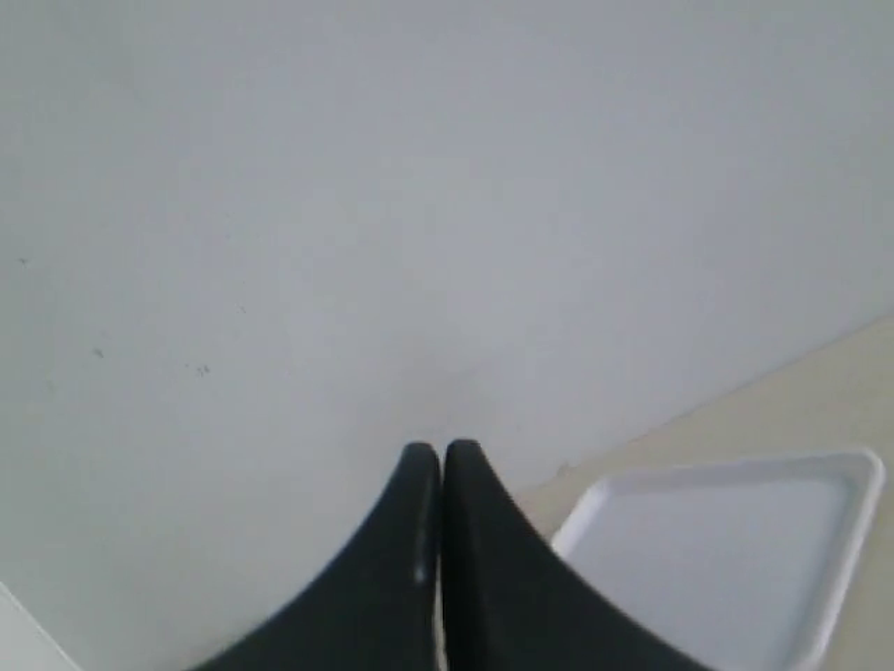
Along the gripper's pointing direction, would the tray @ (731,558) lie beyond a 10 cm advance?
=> Yes
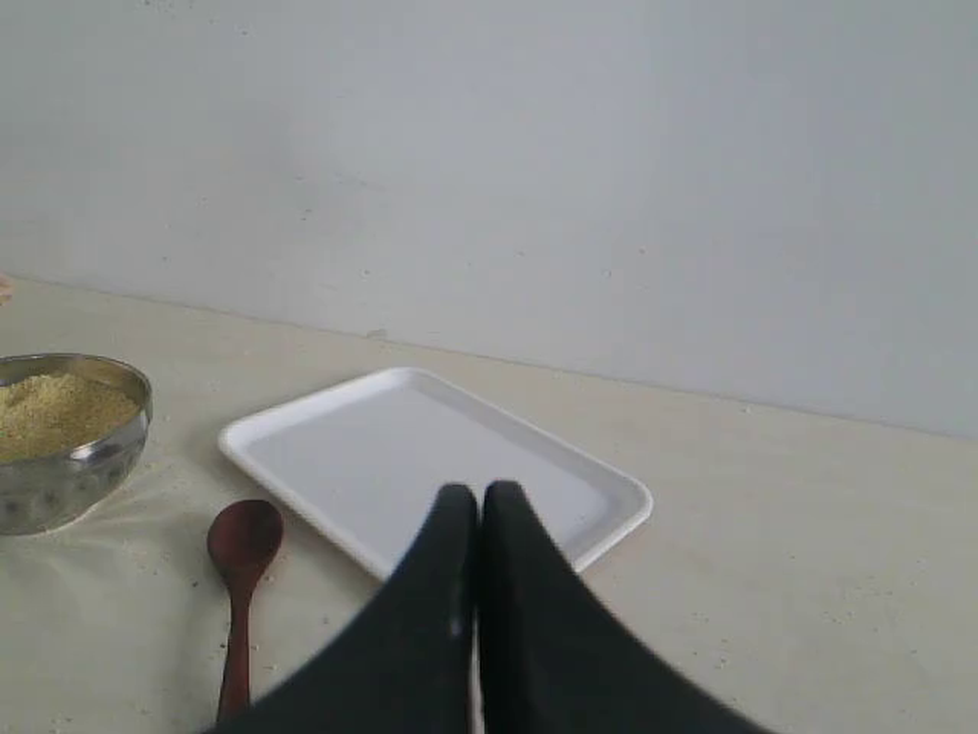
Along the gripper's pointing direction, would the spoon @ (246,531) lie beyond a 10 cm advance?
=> Yes
